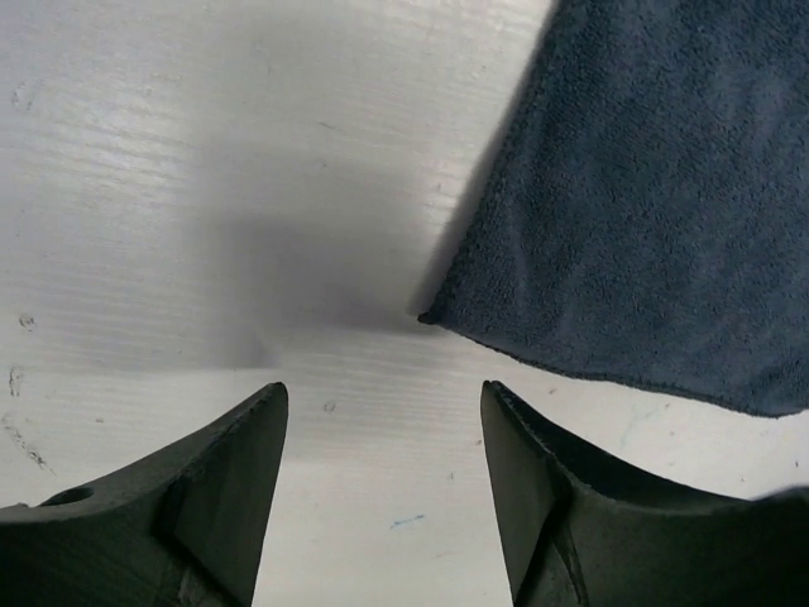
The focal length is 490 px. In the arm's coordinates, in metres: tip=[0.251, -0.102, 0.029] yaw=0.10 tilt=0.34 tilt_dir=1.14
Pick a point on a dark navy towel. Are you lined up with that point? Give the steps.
Dark navy towel: pixel (633, 253)
Where the gripper would land: (377, 351)
Offset right in the image ≈ 0.086 m
Offset up in the image ≈ 0.030 m
Image right, in the arm's axes = (cos(yaw), sin(yaw)) = (cos(0.10), sin(0.10)) = (0.995, 0.100)
Image up, in the arm's axes = (-sin(yaw), cos(yaw)) = (-0.100, 0.995)
Move = offset right × image right + offset up × image up = 0.086 × (0.995, 0.100) + 0.030 × (-0.100, 0.995) = (0.083, 0.038) m
Target = tip + move = (0.251, -0.102) + (0.083, 0.038) = (0.334, -0.064) m
Distance to move = √(0.083² + 0.038²) = 0.091 m
Lined up (within 0.02 m)? 0.091 ≥ 0.02, so no
